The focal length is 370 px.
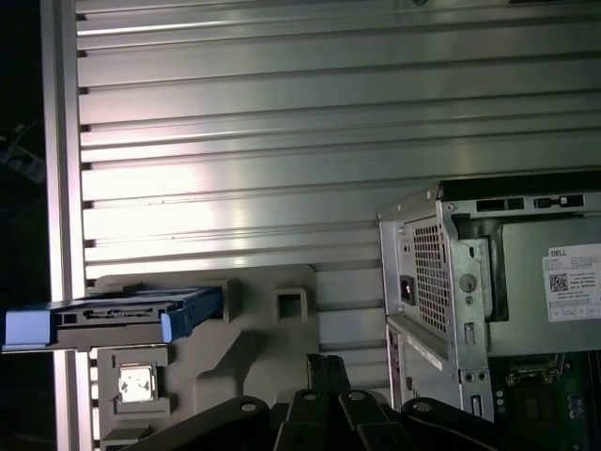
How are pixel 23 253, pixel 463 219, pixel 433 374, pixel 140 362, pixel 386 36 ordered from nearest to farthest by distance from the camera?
pixel 463 219 → pixel 433 374 → pixel 140 362 → pixel 386 36 → pixel 23 253

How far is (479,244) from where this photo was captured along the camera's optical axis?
0.201 meters

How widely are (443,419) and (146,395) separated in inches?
12.77

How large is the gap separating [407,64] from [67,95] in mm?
355

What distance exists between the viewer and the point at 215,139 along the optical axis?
0.380 meters

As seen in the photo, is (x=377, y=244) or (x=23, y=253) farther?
(x=23, y=253)

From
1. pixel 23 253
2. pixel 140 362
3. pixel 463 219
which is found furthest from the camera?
pixel 23 253

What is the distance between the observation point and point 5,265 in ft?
3.889

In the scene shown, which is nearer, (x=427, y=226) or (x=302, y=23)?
(x=427, y=226)

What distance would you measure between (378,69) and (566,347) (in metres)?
0.299

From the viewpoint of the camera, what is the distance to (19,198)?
120.0 cm

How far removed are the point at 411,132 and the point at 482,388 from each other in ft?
0.855

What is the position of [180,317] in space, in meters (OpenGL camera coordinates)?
(-0.070, -0.051, -0.217)

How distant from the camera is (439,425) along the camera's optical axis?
9.9 centimetres

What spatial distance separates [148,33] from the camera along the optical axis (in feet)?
1.266

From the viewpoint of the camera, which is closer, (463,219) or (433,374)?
(463,219)

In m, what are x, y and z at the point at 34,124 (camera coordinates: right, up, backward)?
(-0.885, 0.353, -1.219)

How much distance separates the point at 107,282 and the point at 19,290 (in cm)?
109.5

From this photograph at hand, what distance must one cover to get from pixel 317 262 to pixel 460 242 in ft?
0.617

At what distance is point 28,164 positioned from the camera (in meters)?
1.208

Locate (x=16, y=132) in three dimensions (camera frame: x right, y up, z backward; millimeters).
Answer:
(-941, 326, -1215)

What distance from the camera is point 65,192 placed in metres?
0.379

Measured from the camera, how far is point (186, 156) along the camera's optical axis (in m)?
0.379
